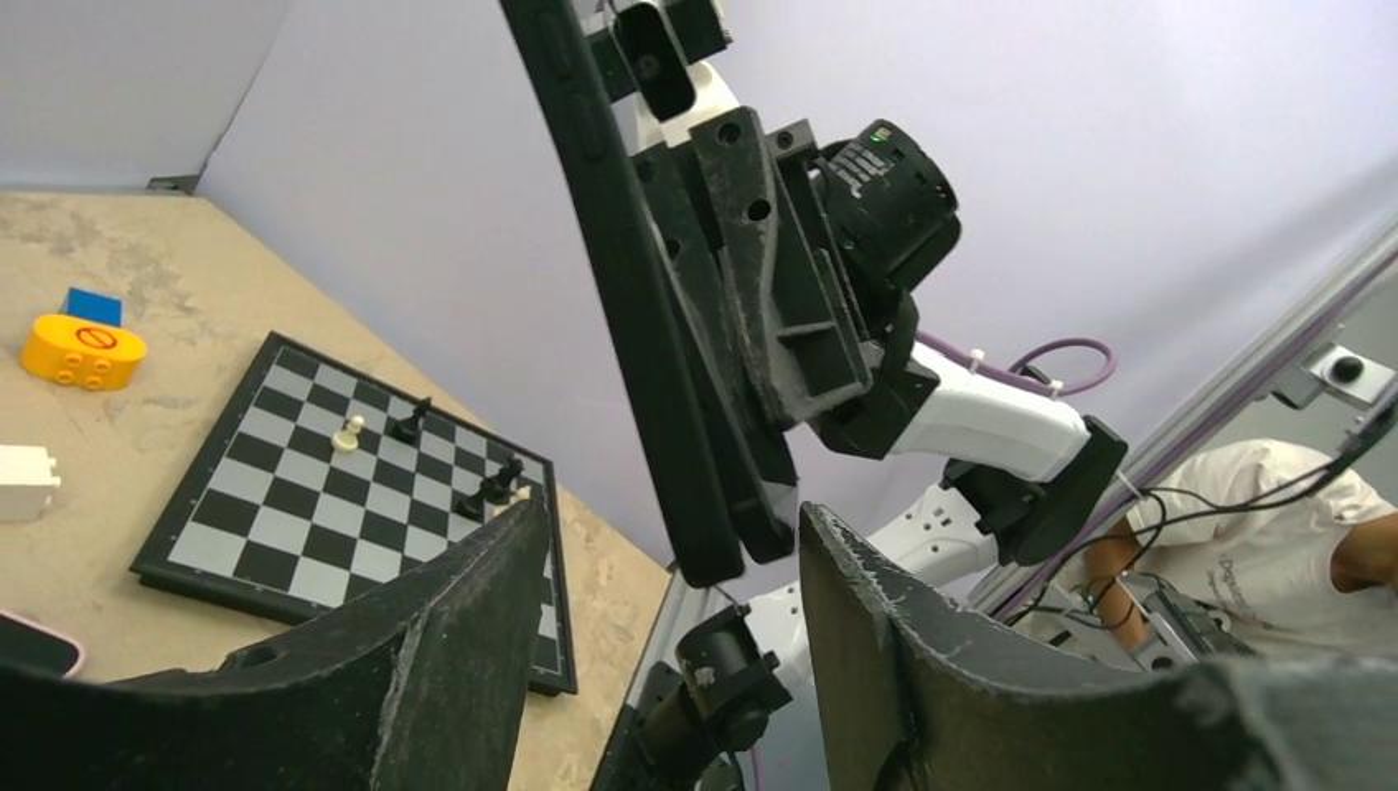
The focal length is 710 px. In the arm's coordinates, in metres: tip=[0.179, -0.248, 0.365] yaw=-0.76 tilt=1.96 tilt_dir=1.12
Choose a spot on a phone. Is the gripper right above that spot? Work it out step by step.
Phone: pixel (37, 650)
Spot straight below the gripper: below the picture
Error right in the picture ≈ -0.164 m
Error up in the picture ≈ 0.165 m
Picture right, in the arm's axes = (cos(yaw), sin(yaw)) = (cos(-0.76), sin(-0.76)) = (0.725, -0.689)
Picture up, in the arm's axes = (-sin(yaw), cos(yaw)) = (0.689, 0.725)
Move = error right * picture right + error up * picture up = -0.164 * (0.725, -0.689) + 0.165 * (0.689, 0.725) = (-0.005, 0.233) m
New position = tip + move = (0.179, -0.248) + (-0.005, 0.233) = (0.174, -0.015) m
Distance to move = sqrt((-0.005)^2 + 0.233^2) = 0.233 m
Lined up (within 0.02 m)? 0.233 >= 0.02, so no
